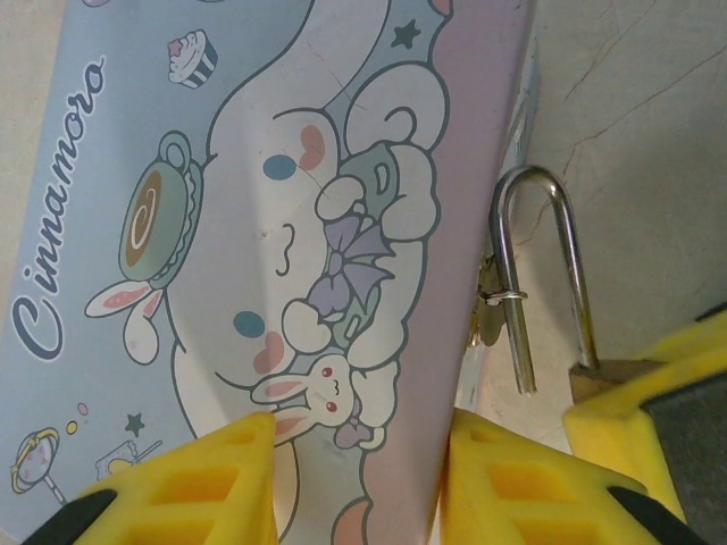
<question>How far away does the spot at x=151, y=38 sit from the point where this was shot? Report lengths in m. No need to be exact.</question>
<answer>Depth: 0.10 m.</answer>
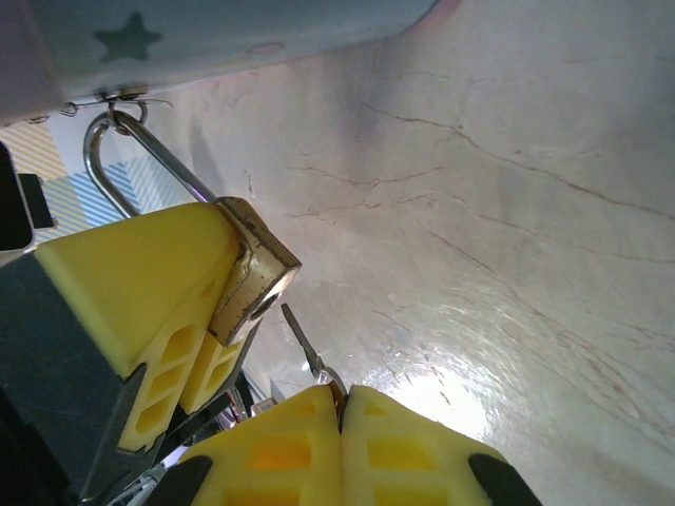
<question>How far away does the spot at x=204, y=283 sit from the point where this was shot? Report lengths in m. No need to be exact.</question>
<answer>Depth: 0.09 m.</answer>
